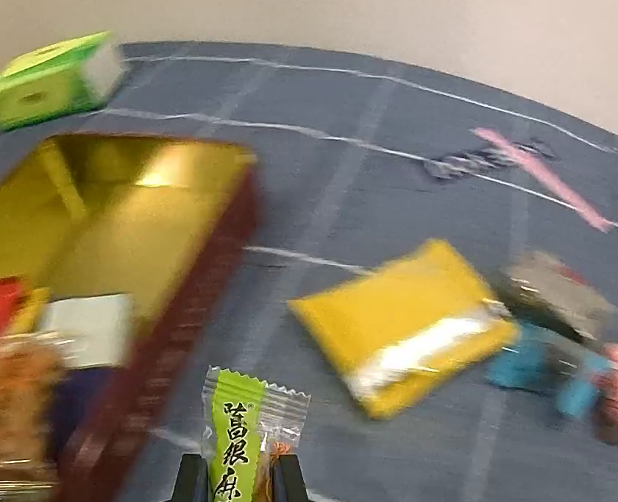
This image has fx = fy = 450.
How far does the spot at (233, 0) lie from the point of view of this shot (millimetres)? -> 470 mm
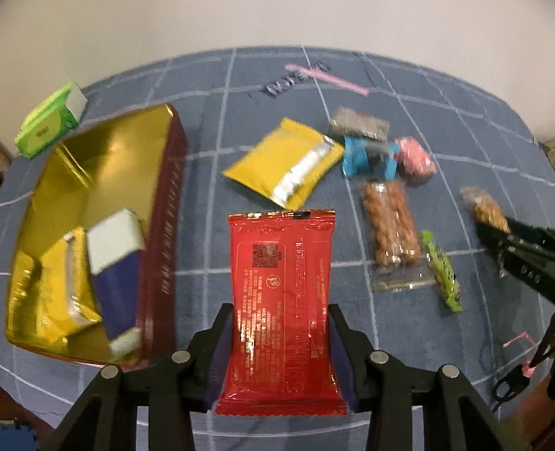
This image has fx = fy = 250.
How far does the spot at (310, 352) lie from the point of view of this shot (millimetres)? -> 100 mm
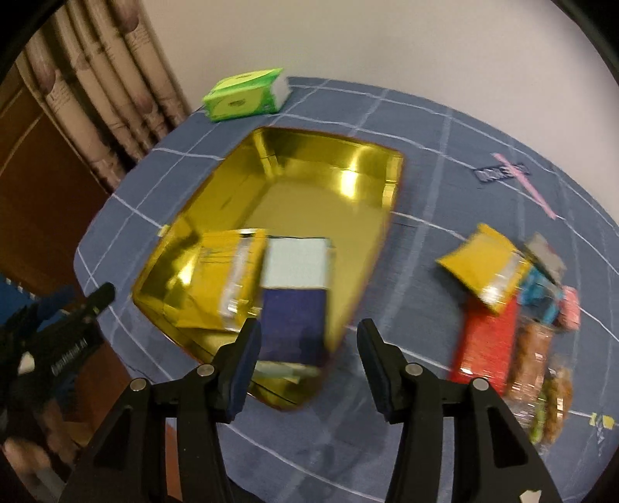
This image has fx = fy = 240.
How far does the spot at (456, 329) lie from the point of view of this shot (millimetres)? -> 168 mm
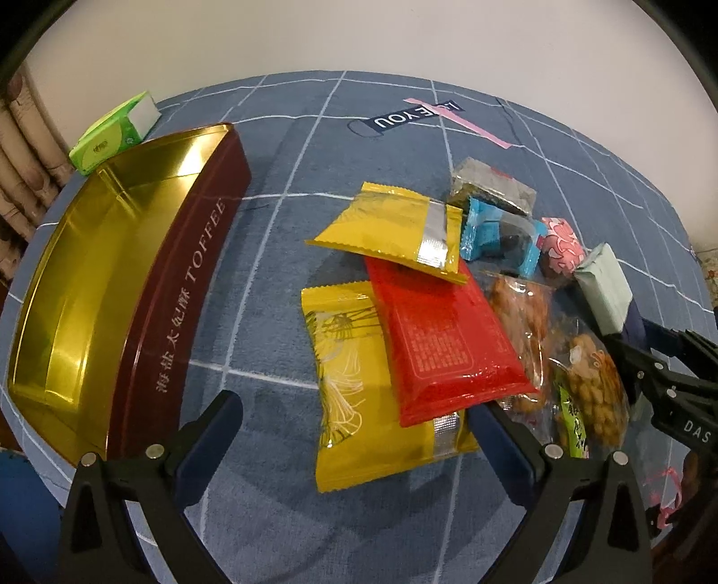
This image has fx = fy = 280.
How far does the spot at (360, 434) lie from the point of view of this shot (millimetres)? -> 97 mm
